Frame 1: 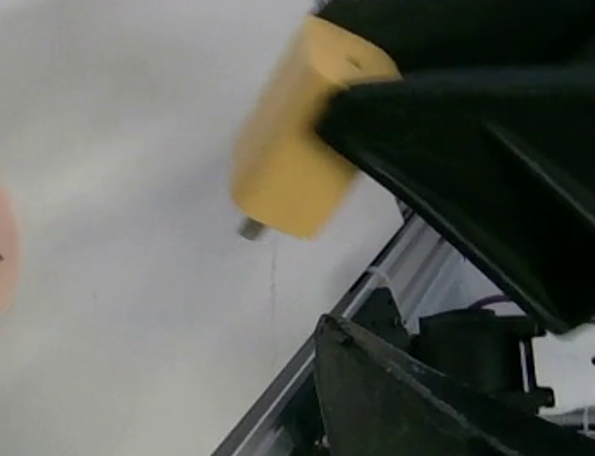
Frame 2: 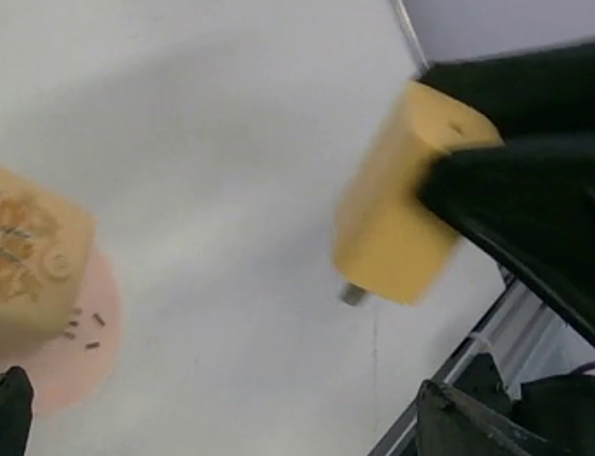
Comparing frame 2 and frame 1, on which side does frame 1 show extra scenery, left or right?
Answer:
right
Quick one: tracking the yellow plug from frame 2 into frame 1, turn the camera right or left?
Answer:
left
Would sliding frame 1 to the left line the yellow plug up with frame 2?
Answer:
no
